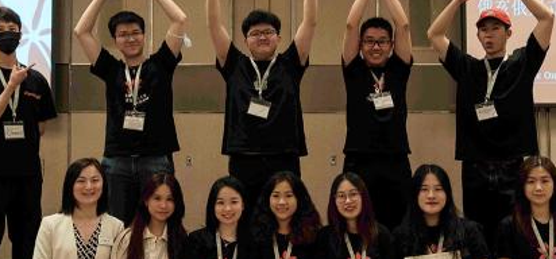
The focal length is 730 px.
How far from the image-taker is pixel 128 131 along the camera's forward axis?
150 inches

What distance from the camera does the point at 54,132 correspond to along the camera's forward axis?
6628 millimetres

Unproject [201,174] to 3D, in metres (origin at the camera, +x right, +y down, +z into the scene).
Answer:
(-0.70, 0.41, 6.69)

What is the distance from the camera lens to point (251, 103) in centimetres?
369

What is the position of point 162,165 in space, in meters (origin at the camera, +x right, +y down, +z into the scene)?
(-0.60, 0.19, 3.81)

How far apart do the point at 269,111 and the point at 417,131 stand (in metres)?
3.30

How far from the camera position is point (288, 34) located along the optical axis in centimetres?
672

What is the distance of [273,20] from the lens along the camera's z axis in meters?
3.77

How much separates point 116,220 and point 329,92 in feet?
11.3

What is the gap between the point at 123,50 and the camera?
3.88 metres

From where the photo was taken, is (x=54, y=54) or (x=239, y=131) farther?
(x=54, y=54)

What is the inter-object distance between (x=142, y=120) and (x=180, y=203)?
0.50m

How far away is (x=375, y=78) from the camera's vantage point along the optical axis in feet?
12.5

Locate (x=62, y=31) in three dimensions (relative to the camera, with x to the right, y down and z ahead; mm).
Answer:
(-1951, -886, 6591)

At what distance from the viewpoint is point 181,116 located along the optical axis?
6668 mm

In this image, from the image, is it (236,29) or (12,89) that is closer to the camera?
(12,89)

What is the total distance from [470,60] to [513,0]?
2916mm

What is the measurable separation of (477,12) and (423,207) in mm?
3419

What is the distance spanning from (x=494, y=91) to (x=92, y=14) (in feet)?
7.03

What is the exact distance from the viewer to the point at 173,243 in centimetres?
354

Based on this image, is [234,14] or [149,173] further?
[234,14]
